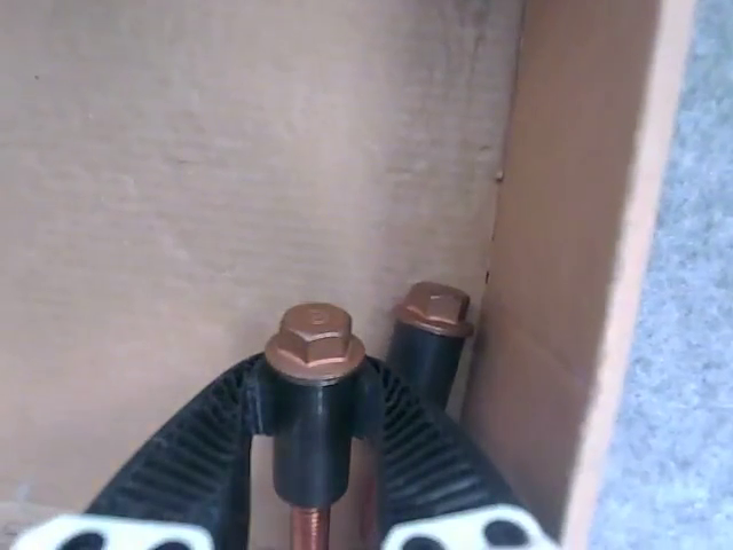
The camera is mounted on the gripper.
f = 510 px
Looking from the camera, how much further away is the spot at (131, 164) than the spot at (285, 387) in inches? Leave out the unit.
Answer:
1.6
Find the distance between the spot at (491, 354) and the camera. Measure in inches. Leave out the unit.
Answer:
5.2
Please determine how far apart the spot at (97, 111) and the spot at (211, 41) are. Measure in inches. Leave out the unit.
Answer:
1.5
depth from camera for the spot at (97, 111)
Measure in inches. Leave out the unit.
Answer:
5.9
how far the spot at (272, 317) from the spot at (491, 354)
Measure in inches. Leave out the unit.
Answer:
2.5
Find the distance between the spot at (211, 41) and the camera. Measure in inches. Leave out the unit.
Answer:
5.7
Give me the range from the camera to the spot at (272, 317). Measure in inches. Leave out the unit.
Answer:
6.0
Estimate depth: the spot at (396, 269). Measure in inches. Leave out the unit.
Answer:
5.9
